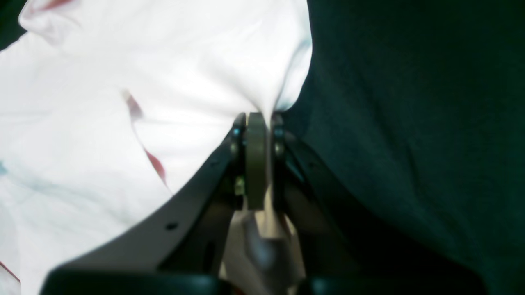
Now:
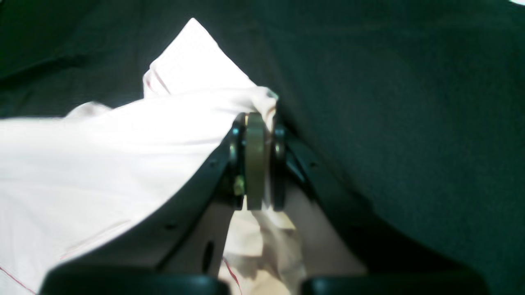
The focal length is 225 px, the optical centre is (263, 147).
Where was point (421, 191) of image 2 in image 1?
[442, 65]
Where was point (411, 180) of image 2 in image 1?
[430, 53]
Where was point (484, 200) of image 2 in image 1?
[521, 68]
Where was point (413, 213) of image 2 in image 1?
[434, 93]
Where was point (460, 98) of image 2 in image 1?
out of view
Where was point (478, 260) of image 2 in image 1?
[516, 143]
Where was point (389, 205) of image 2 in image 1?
[403, 86]
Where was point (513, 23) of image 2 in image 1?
out of view
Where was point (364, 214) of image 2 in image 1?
on the gripper
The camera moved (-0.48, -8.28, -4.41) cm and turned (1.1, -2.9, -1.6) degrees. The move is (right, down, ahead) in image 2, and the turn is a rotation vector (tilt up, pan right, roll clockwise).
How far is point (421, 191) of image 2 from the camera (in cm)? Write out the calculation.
In image 1: (442, 65)
Lens distortion: small
Without the rotation = (442, 65) rotated by (-1.1, 2.9, 1.6) degrees = (462, 72)
Disparity in y = 72 − 191 = -119 px
Pixels from centre = 72 − 147 = -75 px
Depth = (focal length × move down − pixels from centre × move ahead) / disparity = (225 × (-8.28) − (-75) × (-4.41)) / (-119) = (-1863 − 330.75) / (-119) = -2193.75 / (-119) = 18.4 cm
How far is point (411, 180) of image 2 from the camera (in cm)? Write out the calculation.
In image 1: (430, 53)
Lens distortion: small
Without the rotation = (430, 53) rotated by (-1.1, 2.9, 1.6) degrees = (450, 59)
Disparity in y = 59 − 180 = -121 px
Pixels from centre = 59 − 147 = -88 px
Depth = (focal length × move down − pixels from centre × move ahead) / disparity = (225 × (-8.28) − (-88) × (-4.41)) / (-121) = (-1863 − 388.08) / (-121) = -2251.08 / (-121) = 18.6 cm
